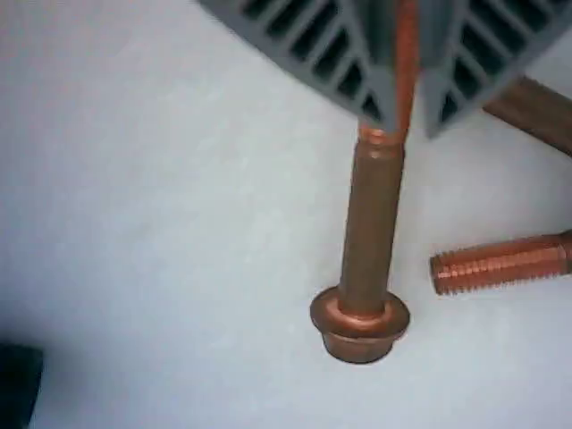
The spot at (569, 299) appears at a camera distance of 157 mm.
